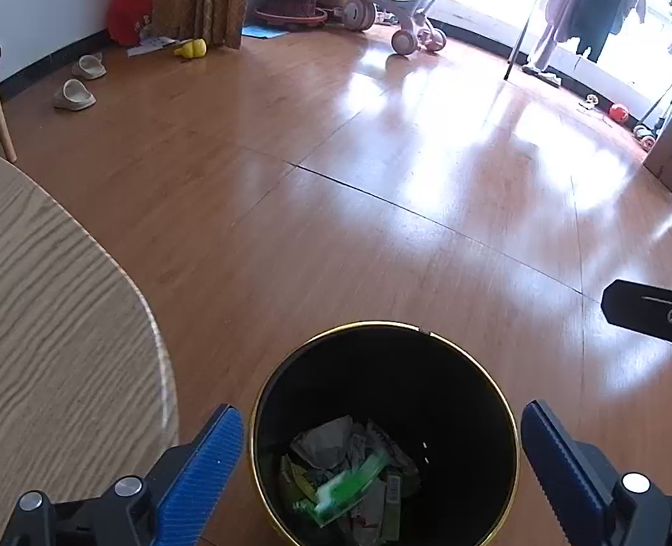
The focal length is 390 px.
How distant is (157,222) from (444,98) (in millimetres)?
1286

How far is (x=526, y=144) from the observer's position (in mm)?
1367

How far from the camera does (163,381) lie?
120 millimetres

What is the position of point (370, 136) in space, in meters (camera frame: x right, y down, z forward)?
(0.101, -0.427, 1.145)

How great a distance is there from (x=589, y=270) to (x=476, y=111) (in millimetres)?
902

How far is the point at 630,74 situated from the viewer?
197.3cm

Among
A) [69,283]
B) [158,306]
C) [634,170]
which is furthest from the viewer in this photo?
[634,170]

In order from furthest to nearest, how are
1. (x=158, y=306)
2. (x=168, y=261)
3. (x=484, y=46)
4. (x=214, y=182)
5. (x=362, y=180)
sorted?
(x=484, y=46) > (x=362, y=180) > (x=214, y=182) > (x=168, y=261) > (x=158, y=306)

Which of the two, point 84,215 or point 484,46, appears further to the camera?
point 484,46

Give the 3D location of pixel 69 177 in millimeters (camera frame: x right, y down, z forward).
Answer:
(-733, -273, 847)

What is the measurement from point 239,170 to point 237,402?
0.594m

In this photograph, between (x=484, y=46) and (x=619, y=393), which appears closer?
(x=619, y=393)

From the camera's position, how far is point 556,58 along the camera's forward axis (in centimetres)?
221.1

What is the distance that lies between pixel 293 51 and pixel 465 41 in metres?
1.605

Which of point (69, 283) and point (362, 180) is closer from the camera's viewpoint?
point (69, 283)

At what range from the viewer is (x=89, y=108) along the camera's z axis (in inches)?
43.31

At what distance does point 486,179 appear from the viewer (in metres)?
1.099

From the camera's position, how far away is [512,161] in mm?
1229

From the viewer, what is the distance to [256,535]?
0.426 meters

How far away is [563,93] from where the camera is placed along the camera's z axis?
7.333 feet

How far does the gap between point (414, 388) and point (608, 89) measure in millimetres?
3041

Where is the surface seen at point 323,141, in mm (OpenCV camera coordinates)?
(-43, -380, 1073)

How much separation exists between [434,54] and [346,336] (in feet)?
7.328
